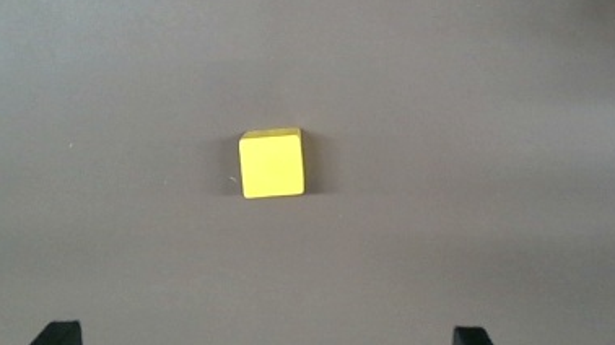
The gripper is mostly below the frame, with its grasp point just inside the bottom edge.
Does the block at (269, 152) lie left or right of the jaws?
The block at (269, 152)? left.

